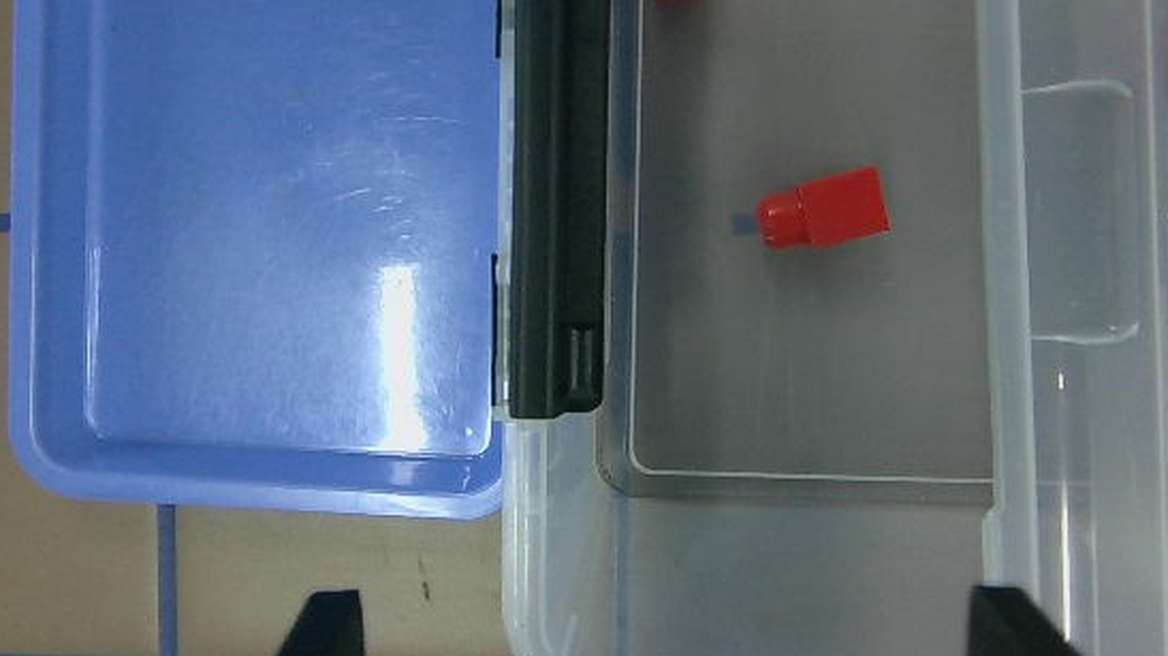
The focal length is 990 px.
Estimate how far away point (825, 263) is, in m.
0.504
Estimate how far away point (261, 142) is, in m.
0.509
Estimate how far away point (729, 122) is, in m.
0.502
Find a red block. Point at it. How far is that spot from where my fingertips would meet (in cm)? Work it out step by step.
Where the fingertips would meet: at (671, 598), depth ≈ 16.0 cm
Red block: at (838, 208), depth ≈ 46.5 cm
Ahead = object depth − fingertip depth = 46.5 − 16.0 = 30.5 cm
Right of the fingertips ≈ 10.1 cm
Down from the fingertips ≈ -7.3 cm
Straight-line distance = √(ahead² + right² + down²) = √(30.5² + 10.1² + (-7.3)²) = 32.9 cm
